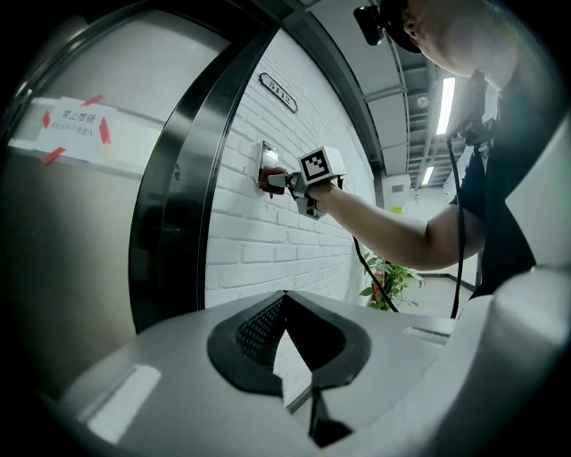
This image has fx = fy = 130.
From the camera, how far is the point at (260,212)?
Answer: 16.6in
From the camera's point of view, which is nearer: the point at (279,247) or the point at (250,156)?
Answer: the point at (250,156)
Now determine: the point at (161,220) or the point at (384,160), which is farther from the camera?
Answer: the point at (384,160)
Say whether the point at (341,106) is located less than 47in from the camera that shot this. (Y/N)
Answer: N
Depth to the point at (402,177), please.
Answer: 119.0in
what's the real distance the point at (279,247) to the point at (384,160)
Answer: 144.9in
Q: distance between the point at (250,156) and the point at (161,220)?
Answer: 12.3in
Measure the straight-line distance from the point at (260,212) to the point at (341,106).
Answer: 88.3in
